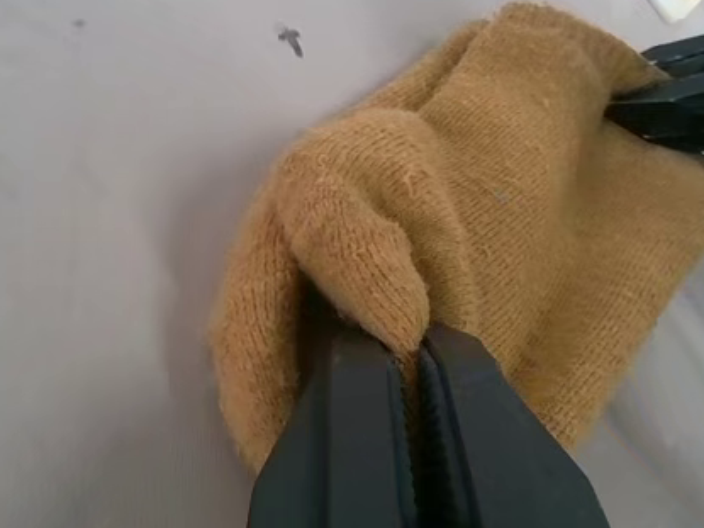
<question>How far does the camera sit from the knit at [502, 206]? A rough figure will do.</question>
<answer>13 cm</answer>
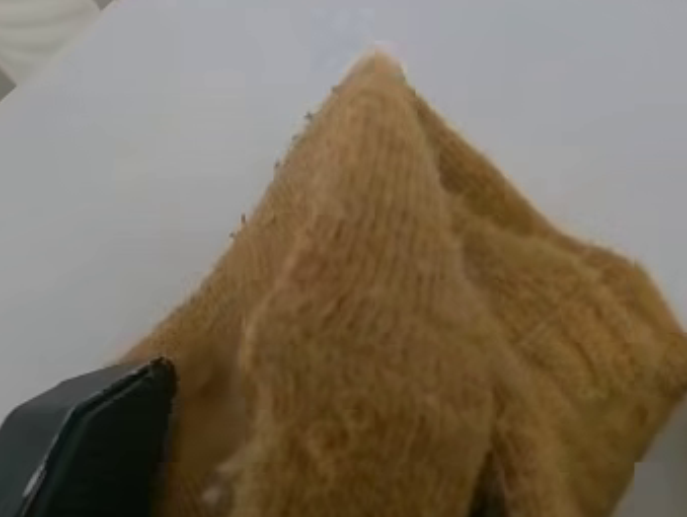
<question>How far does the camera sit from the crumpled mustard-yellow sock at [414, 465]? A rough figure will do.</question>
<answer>7 cm</answer>
